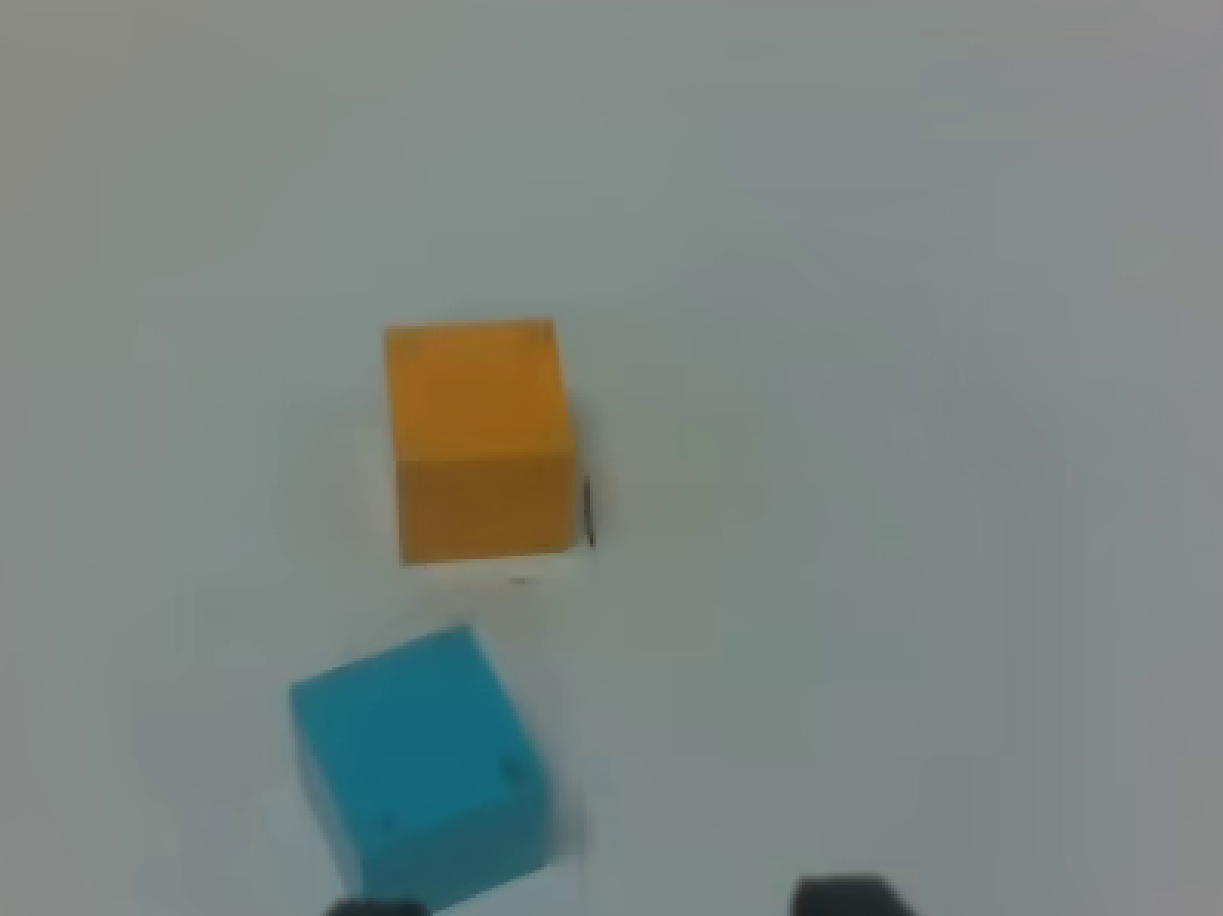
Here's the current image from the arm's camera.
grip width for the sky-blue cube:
43 millimeters
